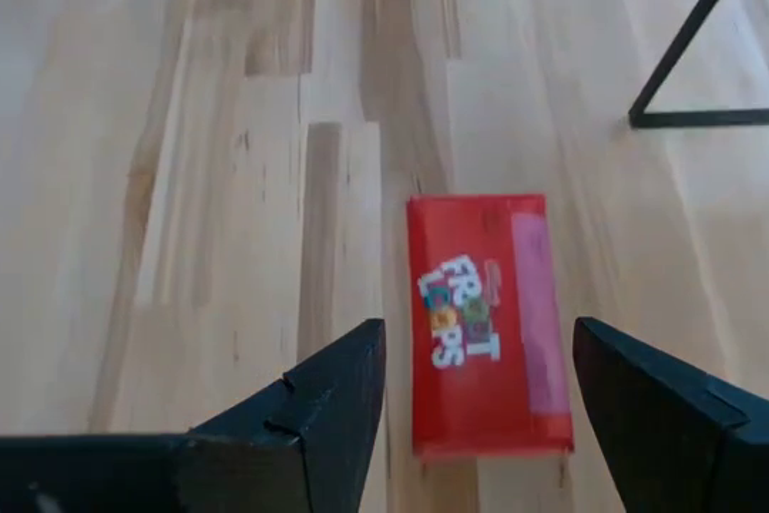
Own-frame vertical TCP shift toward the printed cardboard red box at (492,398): Down
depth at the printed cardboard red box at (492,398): 11 cm
